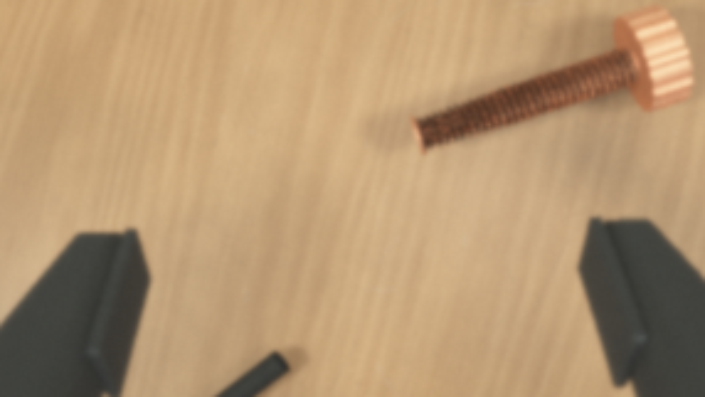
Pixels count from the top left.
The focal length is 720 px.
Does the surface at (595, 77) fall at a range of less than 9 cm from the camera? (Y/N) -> N.
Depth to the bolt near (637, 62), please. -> 15.3 cm.
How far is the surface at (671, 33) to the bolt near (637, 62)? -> 1.1 cm.
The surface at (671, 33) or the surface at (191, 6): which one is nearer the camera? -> The surface at (671, 33).
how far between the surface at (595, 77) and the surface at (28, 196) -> 15.6 cm.
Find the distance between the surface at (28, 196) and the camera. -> 19.3 cm.
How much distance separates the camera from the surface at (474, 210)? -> 17.4 cm.
